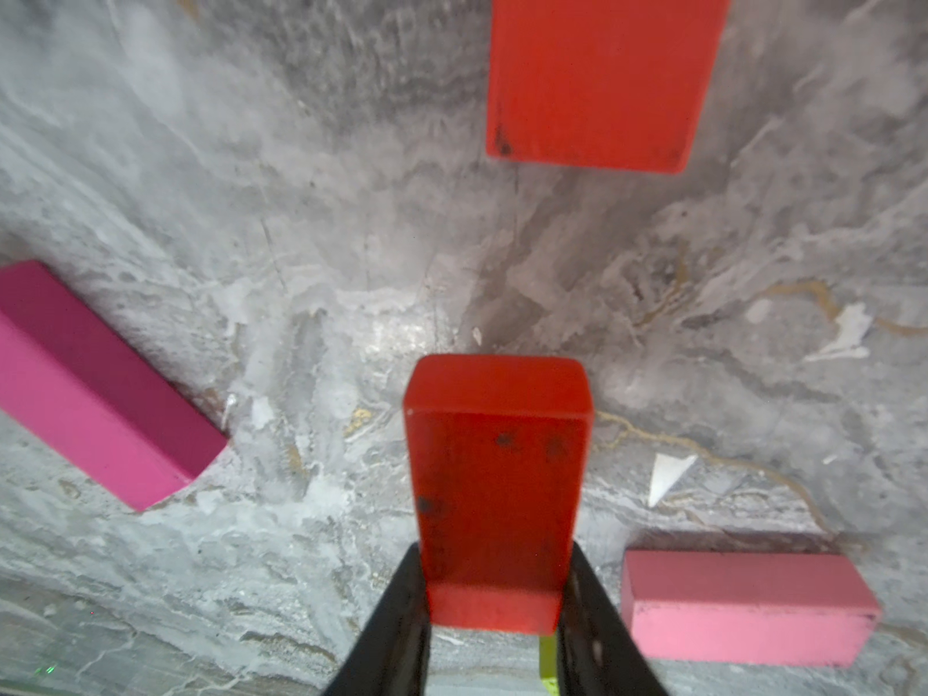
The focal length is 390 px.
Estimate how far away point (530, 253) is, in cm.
7.9
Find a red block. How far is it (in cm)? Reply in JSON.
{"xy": [500, 414], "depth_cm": 5.9}
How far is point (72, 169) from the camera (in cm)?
8.0
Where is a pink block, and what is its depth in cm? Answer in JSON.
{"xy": [709, 607], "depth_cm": 10.3}
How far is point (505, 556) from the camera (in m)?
0.07
